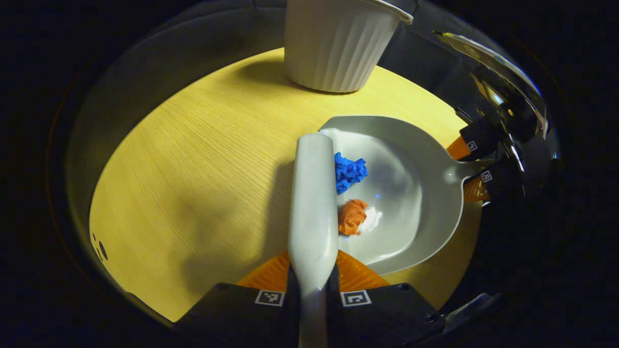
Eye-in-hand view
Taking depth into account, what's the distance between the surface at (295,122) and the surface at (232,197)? 13.8 cm
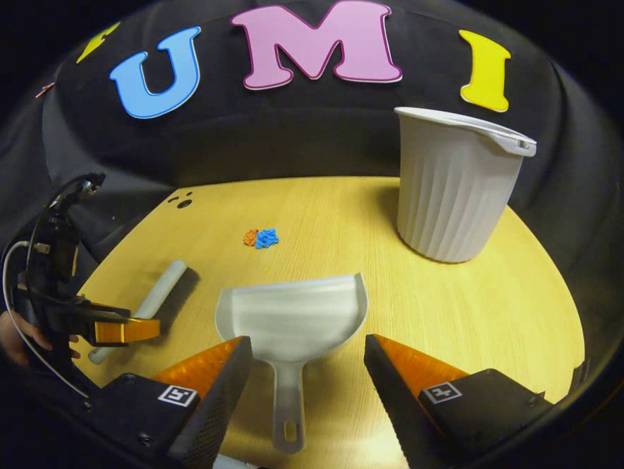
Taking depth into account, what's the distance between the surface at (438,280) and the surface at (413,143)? 23.3 cm
